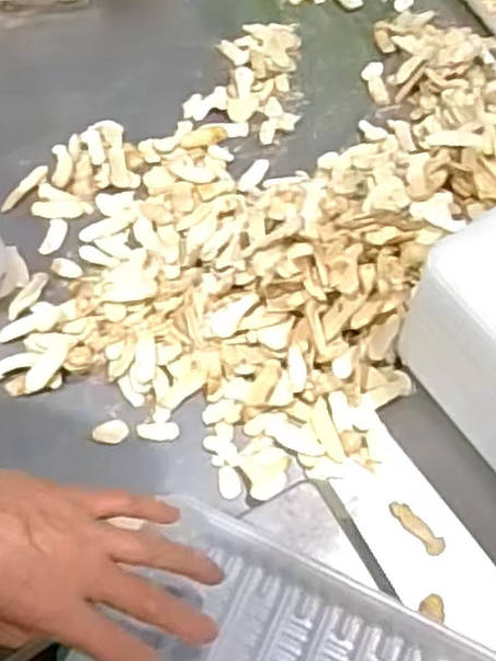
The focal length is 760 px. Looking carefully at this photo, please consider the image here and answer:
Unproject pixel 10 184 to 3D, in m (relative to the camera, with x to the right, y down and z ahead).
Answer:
(-0.227, -0.141, 0.716)

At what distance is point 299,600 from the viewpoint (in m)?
0.458

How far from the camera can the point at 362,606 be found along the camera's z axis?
45.3 cm

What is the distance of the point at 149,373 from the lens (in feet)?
2.023

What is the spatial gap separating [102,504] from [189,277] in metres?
0.292

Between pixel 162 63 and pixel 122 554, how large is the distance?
568mm

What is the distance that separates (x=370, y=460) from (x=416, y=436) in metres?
0.044

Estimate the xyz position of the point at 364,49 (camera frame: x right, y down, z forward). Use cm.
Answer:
(12.5, -30.3, 79.9)

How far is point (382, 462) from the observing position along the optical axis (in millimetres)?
596

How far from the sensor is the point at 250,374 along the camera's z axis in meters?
0.617

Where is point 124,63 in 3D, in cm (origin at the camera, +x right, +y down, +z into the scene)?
(-13.2, -28.6, 79.2)

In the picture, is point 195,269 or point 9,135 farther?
point 9,135

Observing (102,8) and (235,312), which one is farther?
(102,8)

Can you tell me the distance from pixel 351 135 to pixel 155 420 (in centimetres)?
35.0

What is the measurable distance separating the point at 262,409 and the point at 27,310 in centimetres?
22.0

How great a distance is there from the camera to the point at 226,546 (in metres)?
0.467

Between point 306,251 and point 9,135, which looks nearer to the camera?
point 306,251

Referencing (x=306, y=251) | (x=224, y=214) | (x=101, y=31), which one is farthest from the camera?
(x=101, y=31)

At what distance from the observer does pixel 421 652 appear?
0.446 metres

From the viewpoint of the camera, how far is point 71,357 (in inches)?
24.11

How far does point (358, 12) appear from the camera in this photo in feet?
2.717

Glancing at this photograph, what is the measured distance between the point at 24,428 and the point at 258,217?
264mm

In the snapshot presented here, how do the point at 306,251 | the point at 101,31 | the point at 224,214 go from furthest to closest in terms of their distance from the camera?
the point at 101,31 → the point at 224,214 → the point at 306,251
